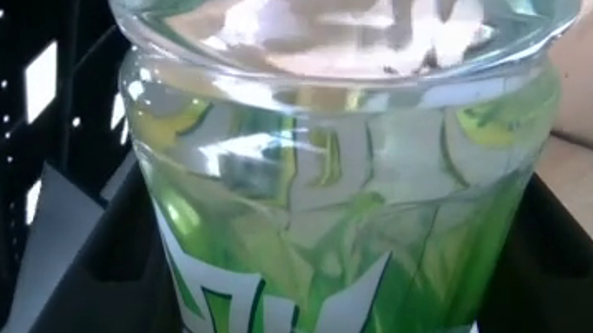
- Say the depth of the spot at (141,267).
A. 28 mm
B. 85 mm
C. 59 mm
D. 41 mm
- B
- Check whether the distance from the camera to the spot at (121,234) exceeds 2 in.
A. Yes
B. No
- A
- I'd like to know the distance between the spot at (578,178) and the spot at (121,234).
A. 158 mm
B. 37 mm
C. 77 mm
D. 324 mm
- D
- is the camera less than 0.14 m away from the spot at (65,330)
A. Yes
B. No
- A
